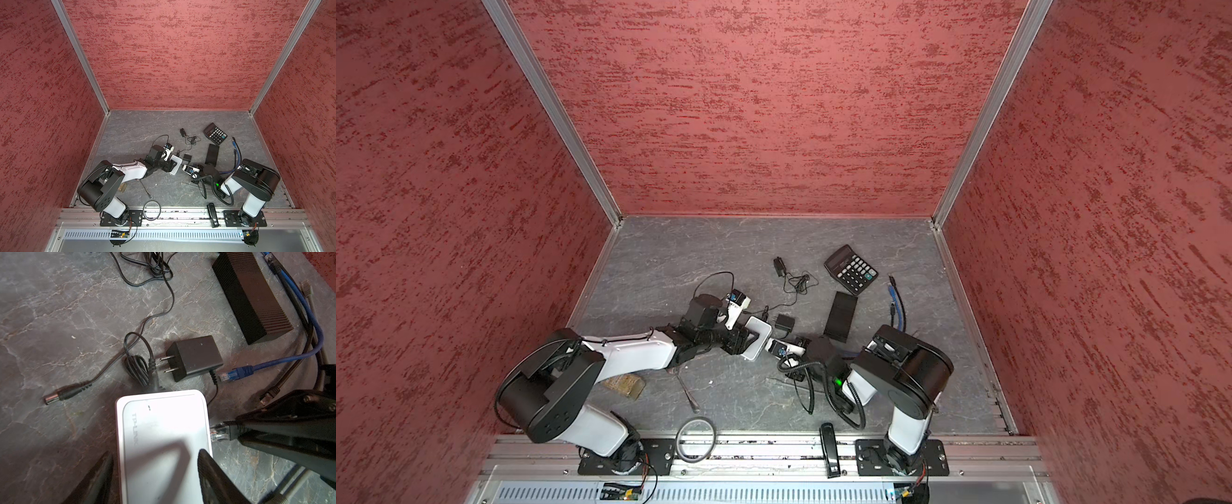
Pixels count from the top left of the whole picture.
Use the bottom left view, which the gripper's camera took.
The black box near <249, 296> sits 21.1cm from the camera.
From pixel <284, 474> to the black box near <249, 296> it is 21.5cm.
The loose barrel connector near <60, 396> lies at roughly 10.7cm from the camera.
